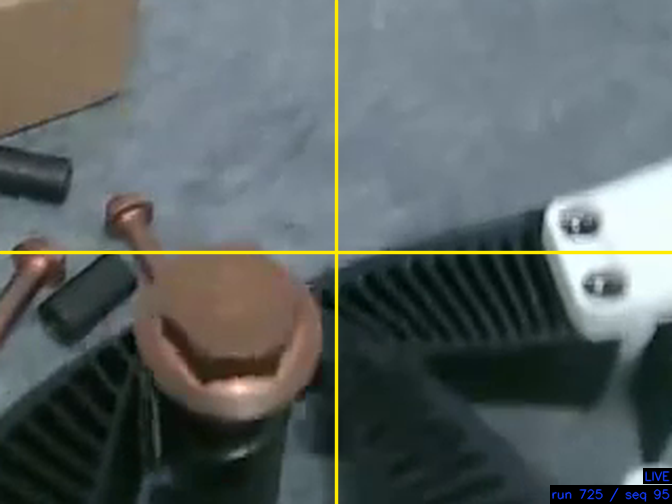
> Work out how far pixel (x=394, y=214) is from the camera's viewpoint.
41.4 centimetres.
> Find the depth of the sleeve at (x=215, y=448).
11.1 centimetres.
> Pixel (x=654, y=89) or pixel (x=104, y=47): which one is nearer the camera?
Pixel (x=104, y=47).
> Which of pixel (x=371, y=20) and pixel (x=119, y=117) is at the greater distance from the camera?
Pixel (x=371, y=20).
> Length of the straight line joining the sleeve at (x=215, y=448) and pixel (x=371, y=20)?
43.8 centimetres.
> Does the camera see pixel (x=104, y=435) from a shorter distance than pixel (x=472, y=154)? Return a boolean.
True
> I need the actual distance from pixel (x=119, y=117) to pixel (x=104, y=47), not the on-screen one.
3.9 centimetres.
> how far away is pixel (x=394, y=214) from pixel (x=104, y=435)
31.8 centimetres.
